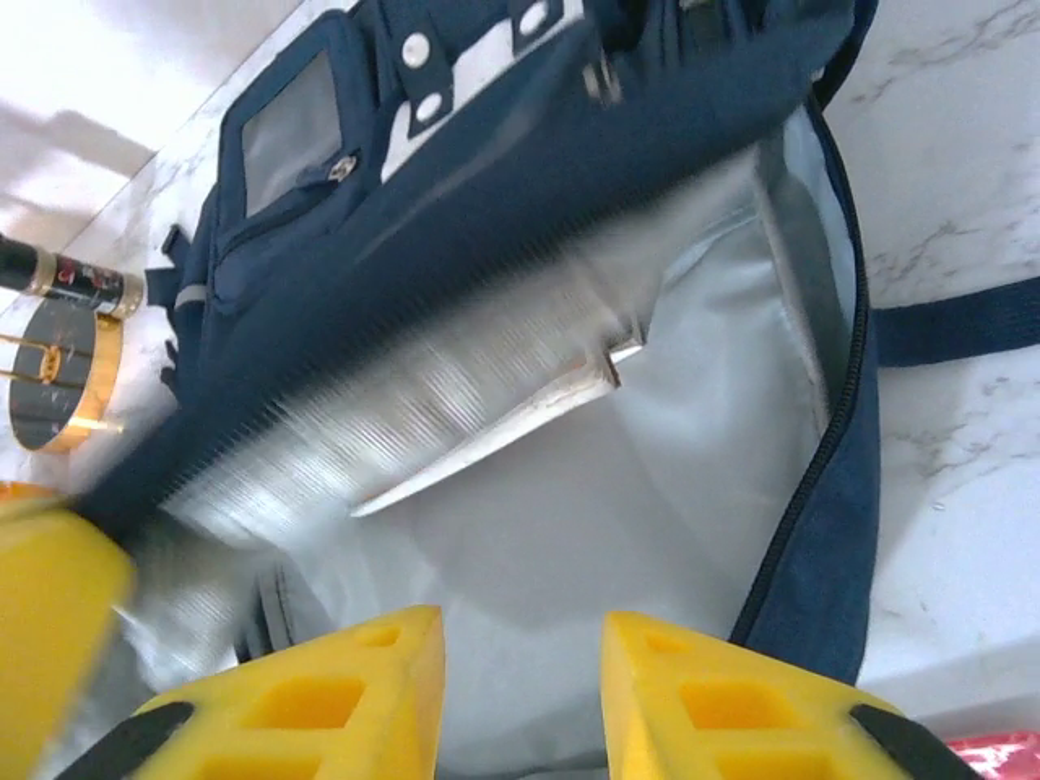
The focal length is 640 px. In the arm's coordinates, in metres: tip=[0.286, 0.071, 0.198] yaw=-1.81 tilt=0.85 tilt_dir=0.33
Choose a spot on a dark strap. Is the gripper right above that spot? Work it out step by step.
Dark strap: at (992, 320)
Spot straight below the gripper: (776, 593)
Gap right in the picture ≈ 0.083 m
Gap up in the picture ≈ 0.095 m
Picture right, in the arm's axes = (cos(yaw), sin(yaw)) = (cos(-1.81), sin(-1.81)) = (-0.237, -0.972)
Picture up, in the arm's axes = (-sin(yaw), cos(yaw)) = (0.972, -0.237)
Move = gap right × picture right + gap up × picture up = 0.083 × (-0.237, -0.972) + 0.095 × (0.972, -0.237) = (0.073, -0.103) m
Goal = tip + move = (0.286, 0.071) + (0.073, -0.103) = (0.359, -0.032) m
Distance to move = √(0.073² + (-0.103)²) = 0.126 m
Lined up (within 0.02 m)? 0.126 ≥ 0.02, so no
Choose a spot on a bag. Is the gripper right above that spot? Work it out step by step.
Bag: at (641, 502)
Spot straight below the gripper: (776, 593)
Gap right in the picture ≈ -0.052 m
Gap up in the picture ≈ 0.037 m
Picture right, in the arm's axes = (cos(yaw), sin(yaw)) = (cos(-1.81), sin(-1.81)) = (-0.237, -0.972)
Picture up, in the arm's axes = (-sin(yaw), cos(yaw)) = (0.972, -0.237)
Move = gap right × picture right + gap up × picture up = -0.052 × (-0.237, -0.972) + 0.037 × (0.972, -0.237) = (0.048, 0.042) m
Goal = tip + move = (0.286, 0.071) + (0.048, 0.042) = (0.334, 0.113) m
Distance to move = √(0.048² + 0.042²) = 0.064 m
Lined up (within 0.02 m)? 0.064 ≥ 0.02, so no
